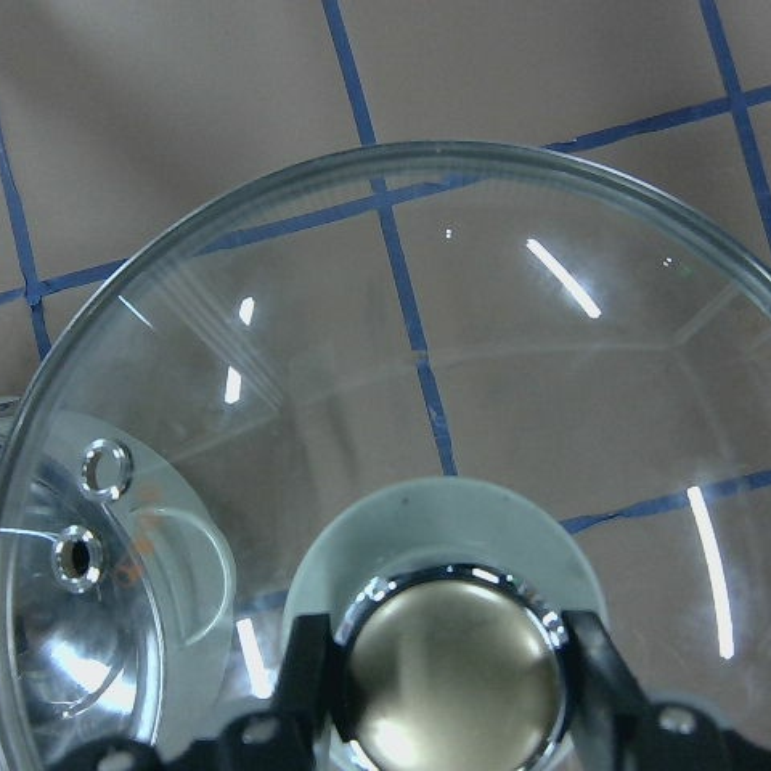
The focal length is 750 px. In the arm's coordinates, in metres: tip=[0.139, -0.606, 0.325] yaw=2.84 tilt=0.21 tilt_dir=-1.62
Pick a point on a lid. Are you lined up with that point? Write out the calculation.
Lid: at (516, 355)
Where the gripper would land: (443, 654)
Offset right in the picture: about 0.053 m
Offset up in the picture: about 0.102 m
Picture right, in the arm's axes = (cos(yaw), sin(yaw)) = (cos(2.84), sin(2.84)) = (-0.955, 0.297)
Picture up, in the arm's axes = (-sin(yaw), cos(yaw)) = (-0.297, -0.955)
Move = offset right * picture right + offset up * picture up = 0.053 * (-0.955, 0.297) + 0.102 * (-0.297, -0.955) = (-0.081, -0.082) m
New position = tip + move = (0.139, -0.606) + (-0.081, -0.082) = (0.058, -0.688) m
Length of the move = sqrt((-0.081)^2 + (-0.082)^2) = 0.115 m
Lined up (within 0.02 m)? 0.115 >= 0.02, so no
